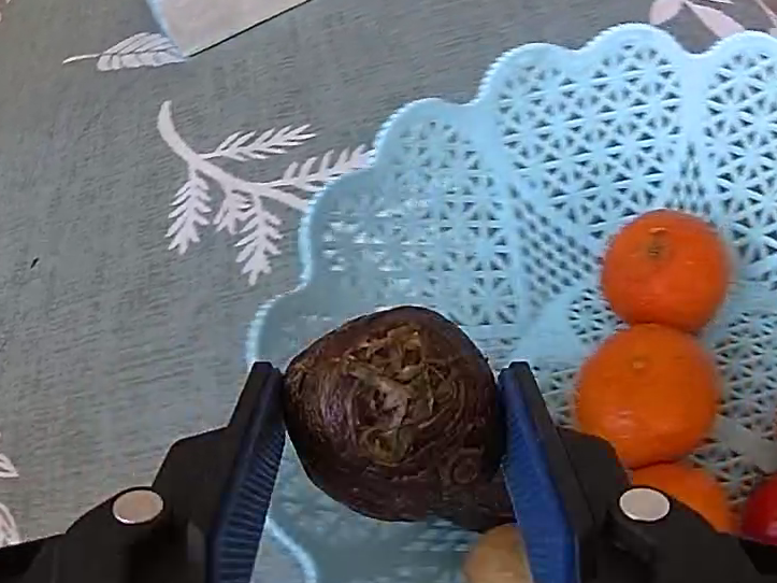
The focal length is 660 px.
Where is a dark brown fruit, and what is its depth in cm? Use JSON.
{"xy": [389, 402], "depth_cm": 10.5}
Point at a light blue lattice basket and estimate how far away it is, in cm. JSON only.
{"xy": [485, 213], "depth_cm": 21.5}
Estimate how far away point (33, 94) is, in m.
0.385
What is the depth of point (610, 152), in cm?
21.6
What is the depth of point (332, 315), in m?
0.184
